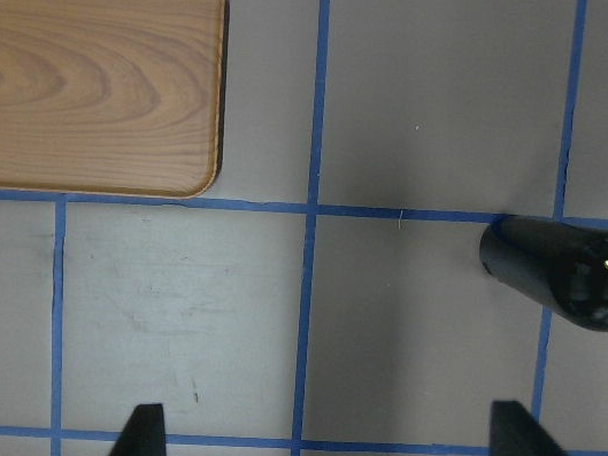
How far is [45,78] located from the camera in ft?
1.551

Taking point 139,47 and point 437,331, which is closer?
point 139,47

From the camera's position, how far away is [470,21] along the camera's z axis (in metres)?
0.490

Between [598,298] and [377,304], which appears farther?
[377,304]

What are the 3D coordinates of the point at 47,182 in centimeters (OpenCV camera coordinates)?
(-23.8, -4.3, 48.4)

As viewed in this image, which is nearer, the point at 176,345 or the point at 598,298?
the point at 598,298

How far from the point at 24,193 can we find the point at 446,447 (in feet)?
1.565

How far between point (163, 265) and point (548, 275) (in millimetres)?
328

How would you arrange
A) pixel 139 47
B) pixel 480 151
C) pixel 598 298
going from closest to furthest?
pixel 598 298 < pixel 139 47 < pixel 480 151

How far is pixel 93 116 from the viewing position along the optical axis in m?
0.479

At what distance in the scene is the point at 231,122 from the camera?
19.23 inches

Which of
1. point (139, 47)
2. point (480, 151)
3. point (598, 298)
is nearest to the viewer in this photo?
point (598, 298)

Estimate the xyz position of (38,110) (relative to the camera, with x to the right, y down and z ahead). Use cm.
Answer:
(-24.3, -10.7, 47.6)

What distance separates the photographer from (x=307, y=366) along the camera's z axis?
20.50 inches

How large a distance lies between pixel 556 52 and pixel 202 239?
37.3cm

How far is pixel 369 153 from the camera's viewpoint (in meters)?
0.499

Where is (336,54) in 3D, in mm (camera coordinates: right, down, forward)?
(29, -159, 487)

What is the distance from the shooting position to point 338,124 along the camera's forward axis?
1.622 feet

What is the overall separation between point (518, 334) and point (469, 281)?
73 mm

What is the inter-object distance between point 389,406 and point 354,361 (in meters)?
0.058

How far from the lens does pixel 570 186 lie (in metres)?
0.515

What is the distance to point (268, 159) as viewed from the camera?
1.622ft

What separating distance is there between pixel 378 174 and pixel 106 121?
10.11 inches
